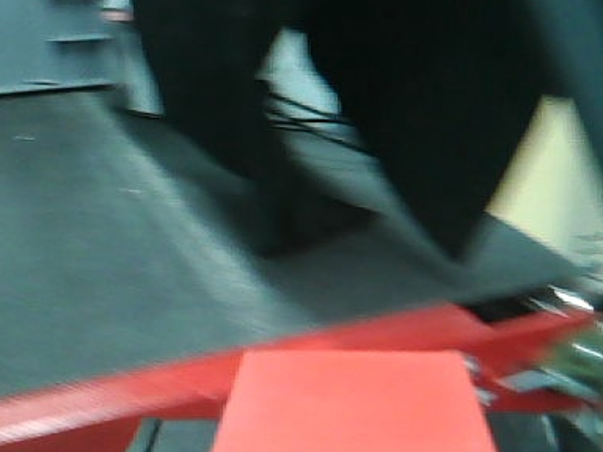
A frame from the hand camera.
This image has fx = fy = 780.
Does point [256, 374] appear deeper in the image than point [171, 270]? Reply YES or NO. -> NO.
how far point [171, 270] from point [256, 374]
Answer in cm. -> ~57.8cm.
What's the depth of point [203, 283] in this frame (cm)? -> ~65.5cm.
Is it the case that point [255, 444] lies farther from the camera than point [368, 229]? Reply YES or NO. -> NO.
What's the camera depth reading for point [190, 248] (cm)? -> ~70.9cm.
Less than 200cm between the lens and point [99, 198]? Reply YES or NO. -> YES.
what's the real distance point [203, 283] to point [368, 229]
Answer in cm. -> ~21.6cm.
